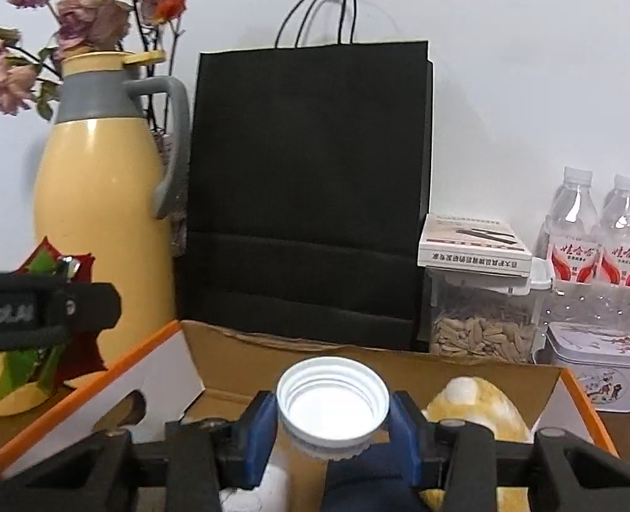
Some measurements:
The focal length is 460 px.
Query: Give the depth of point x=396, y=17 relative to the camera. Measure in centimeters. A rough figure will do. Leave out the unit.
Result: 49
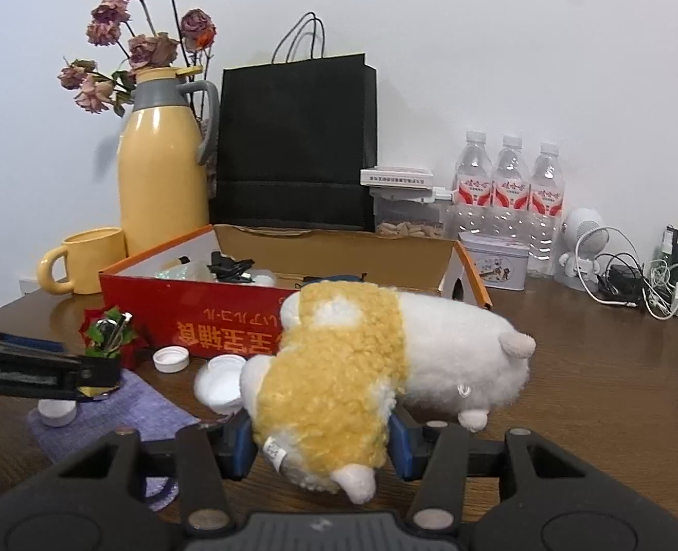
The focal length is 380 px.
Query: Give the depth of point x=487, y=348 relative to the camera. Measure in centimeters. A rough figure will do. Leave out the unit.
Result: 14
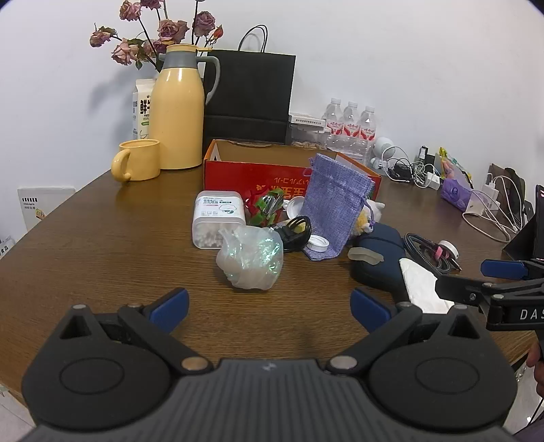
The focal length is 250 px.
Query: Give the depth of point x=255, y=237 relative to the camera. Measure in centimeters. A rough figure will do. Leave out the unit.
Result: 23
